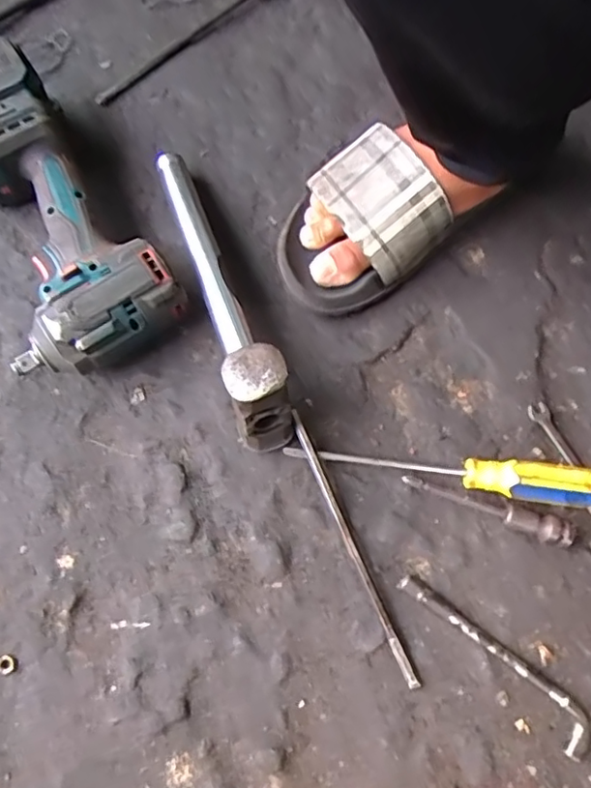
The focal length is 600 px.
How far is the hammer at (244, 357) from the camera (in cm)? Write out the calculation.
Opposite edges: (178, 155), (268, 452)
Actual span across the line of sight ≈ 25.1 cm
Span in the image = √((268 - 178)² + (452 - 155)²) = 310 px
Distance from the camera = focal length × actual span / span in the image = 600 × 25.1 / 310 = 48.6 cm
